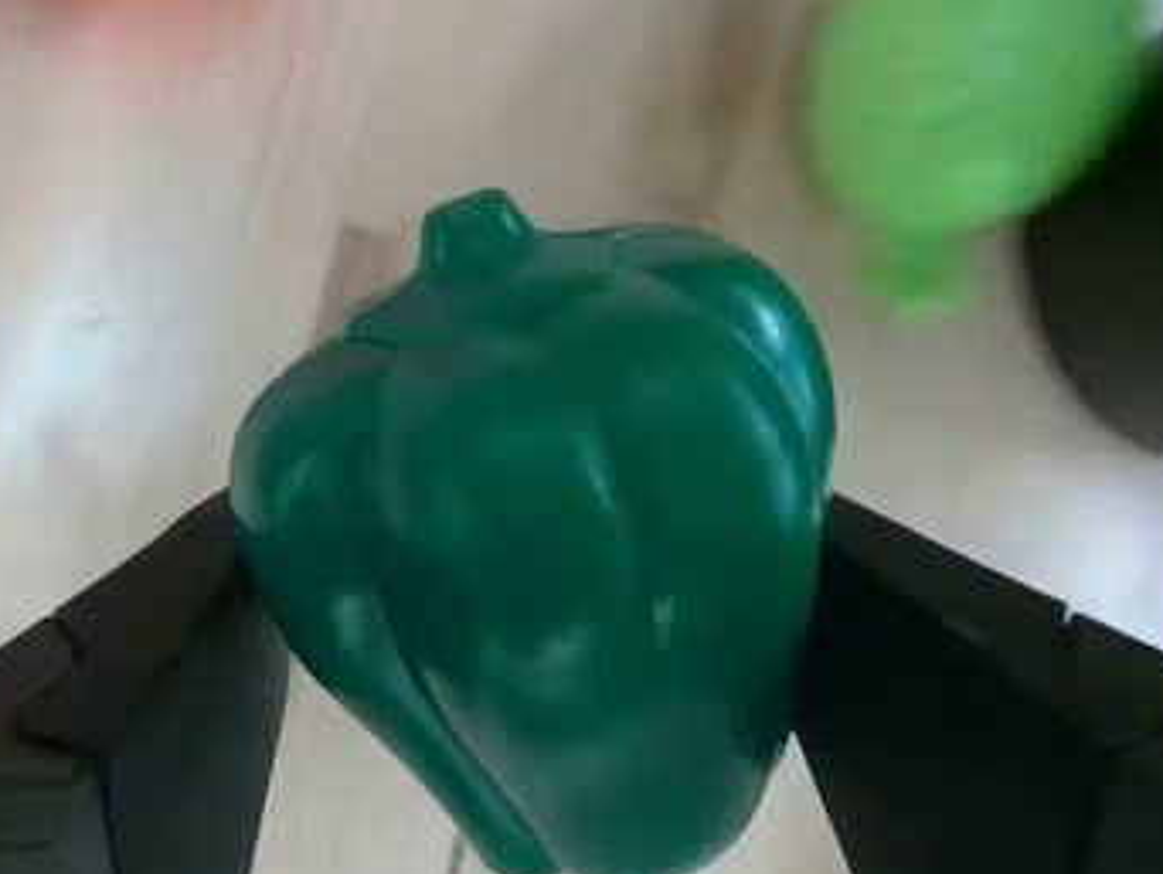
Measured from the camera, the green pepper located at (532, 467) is 3 in away.
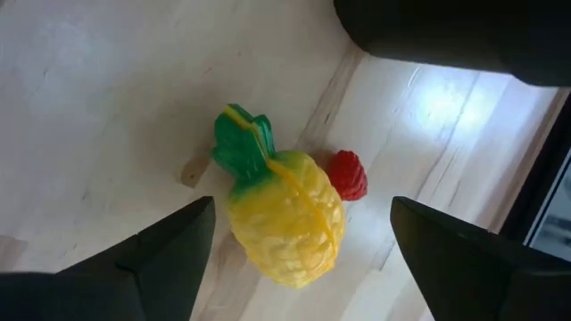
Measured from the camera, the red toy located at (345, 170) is 6 in away.
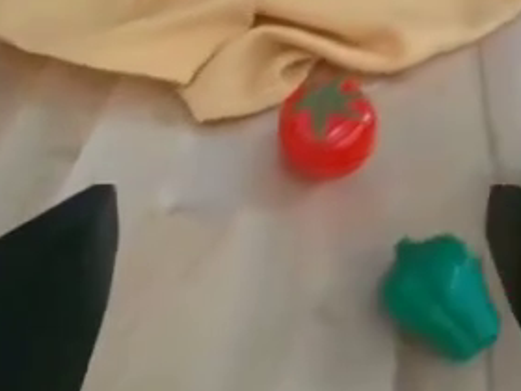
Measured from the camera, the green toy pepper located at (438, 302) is 10 in away.
